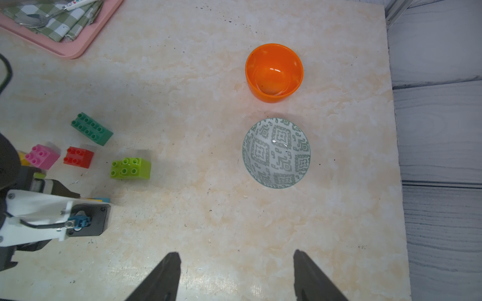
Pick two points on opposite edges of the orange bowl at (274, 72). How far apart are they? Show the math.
Actual span ≈ 11.6 cm
Edge pixels: (248, 82), (300, 60)
Span in pixels = √((300 − 248)² + (82 − 60)²) = 56 px
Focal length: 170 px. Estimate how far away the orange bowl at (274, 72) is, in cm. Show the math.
Depth = focal length × actual span ÷ span in pixels = 170 × 11.6 ÷ 56 = 35.2 cm
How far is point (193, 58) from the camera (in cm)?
39.9
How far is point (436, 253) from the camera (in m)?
0.302
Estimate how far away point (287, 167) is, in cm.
32.4
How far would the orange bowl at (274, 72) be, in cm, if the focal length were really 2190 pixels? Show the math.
Depth = focal length × actual span ÷ span in pixels = 2190 × 11.6 ÷ 56 = 453.6 cm
